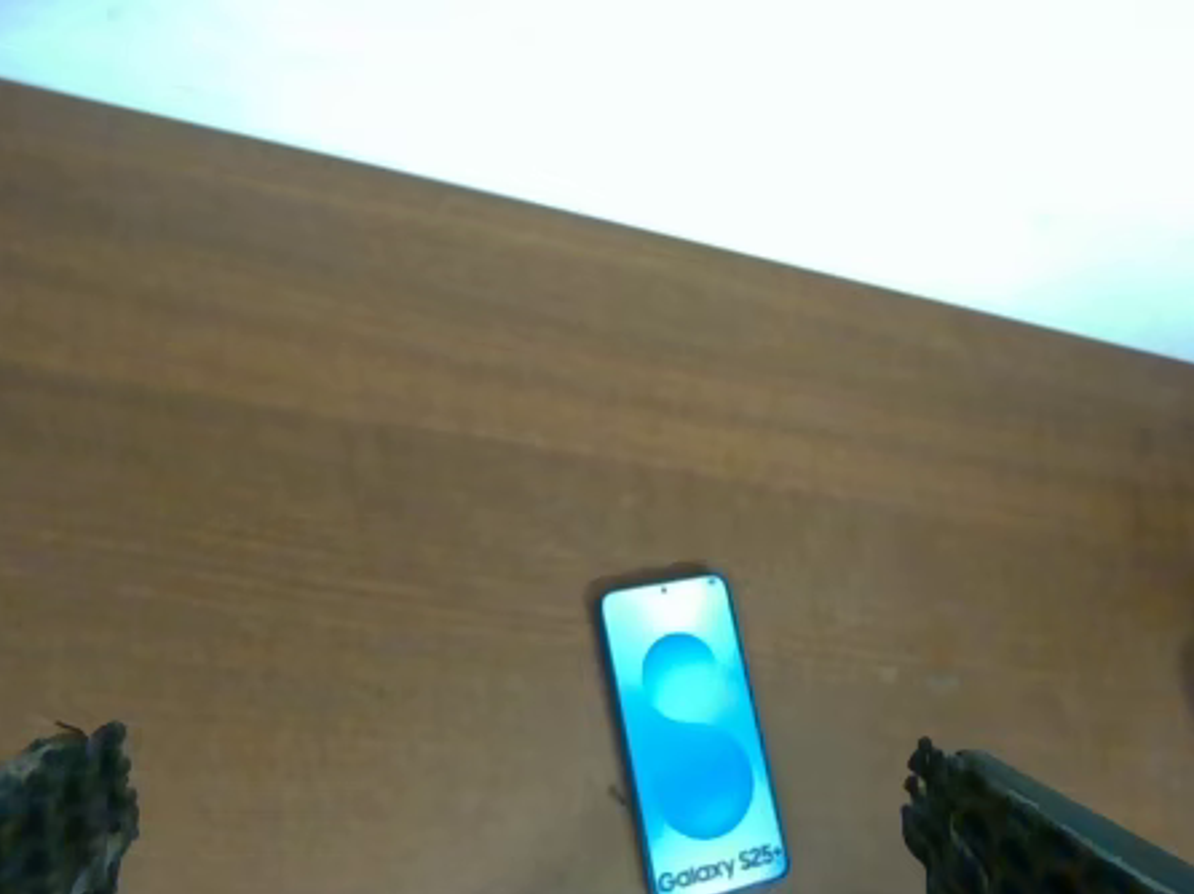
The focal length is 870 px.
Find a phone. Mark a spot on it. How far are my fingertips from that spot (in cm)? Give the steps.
Where the fingertips would meet: pixel (529, 790), depth: about 9.5 cm
Phone: pixel (710, 831), depth: about 43.5 cm
Forward = object depth - fingertip depth = 43.5 - 9.5 = 34.0 cm
Right of the fingertips: about 8.8 cm
Down from the fingertips: about 14.1 cm
Straight-line distance = sqrt(forward^2 + right^2 + down^2) = sqrt(34.0^2 + 8.8^2 + 14.1^2) = 37.8 cm
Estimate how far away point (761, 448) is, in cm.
51.4
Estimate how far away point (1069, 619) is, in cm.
54.6
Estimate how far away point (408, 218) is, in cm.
48.5
